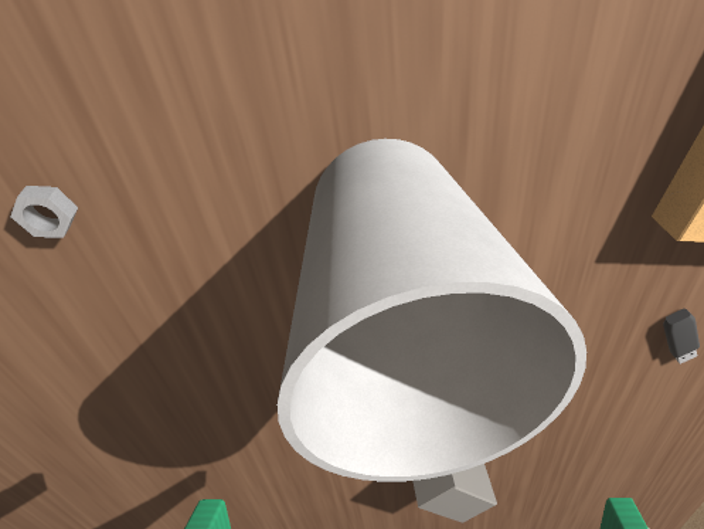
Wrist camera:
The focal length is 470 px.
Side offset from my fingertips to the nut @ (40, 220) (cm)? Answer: Left 13.7 cm
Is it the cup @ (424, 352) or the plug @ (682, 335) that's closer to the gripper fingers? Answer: The cup
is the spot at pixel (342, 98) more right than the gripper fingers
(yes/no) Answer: No
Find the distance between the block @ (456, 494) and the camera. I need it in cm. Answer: Roughly 30.8 cm
